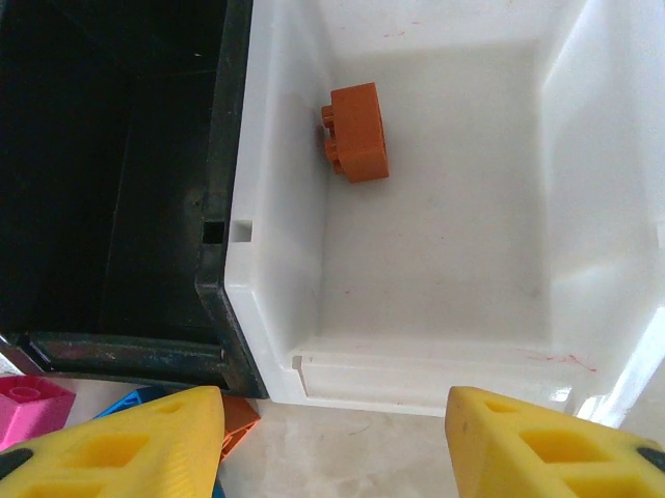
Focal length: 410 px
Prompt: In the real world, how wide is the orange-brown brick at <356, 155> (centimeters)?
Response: 2.3 cm

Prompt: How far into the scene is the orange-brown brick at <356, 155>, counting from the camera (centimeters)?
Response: 16.9 cm

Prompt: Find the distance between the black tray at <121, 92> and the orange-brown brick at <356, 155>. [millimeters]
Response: 149 mm

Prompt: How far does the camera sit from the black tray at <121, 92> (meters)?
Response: 0.227 m

